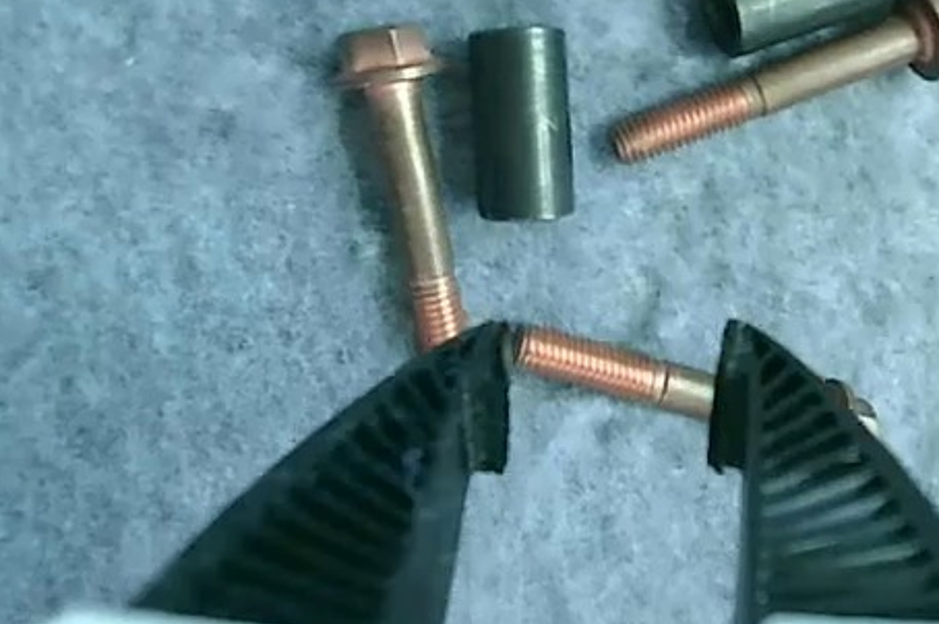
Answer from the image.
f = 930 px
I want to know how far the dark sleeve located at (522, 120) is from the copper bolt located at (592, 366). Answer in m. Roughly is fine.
0.05

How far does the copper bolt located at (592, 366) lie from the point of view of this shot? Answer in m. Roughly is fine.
0.18

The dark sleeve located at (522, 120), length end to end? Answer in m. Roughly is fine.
0.03

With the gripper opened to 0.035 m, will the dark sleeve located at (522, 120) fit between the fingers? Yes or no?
Yes

